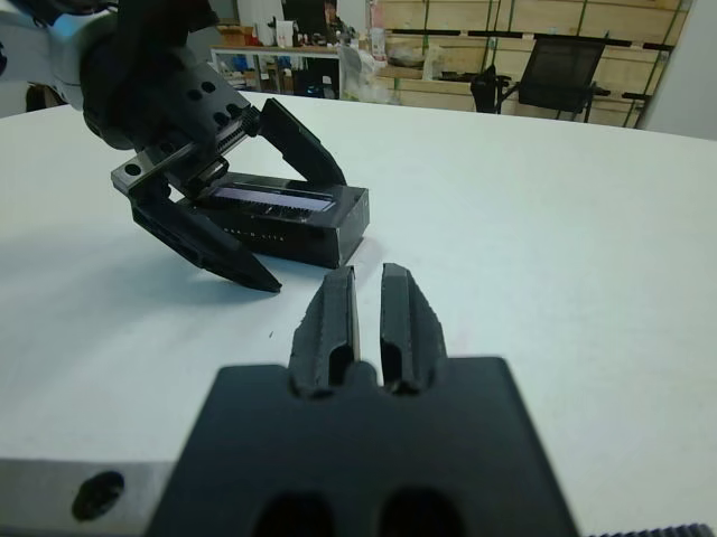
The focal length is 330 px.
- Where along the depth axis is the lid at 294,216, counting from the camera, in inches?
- Somewhere near 8.0in.
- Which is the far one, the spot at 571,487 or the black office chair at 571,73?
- The more distant is the black office chair at 571,73.
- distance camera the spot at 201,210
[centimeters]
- Its depth is about 21.9cm.
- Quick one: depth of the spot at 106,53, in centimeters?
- I'd say 16.9cm.
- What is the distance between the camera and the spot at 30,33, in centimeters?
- Maybe 16.4cm.
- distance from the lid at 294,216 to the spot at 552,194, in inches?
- Around 10.3in, point to point.
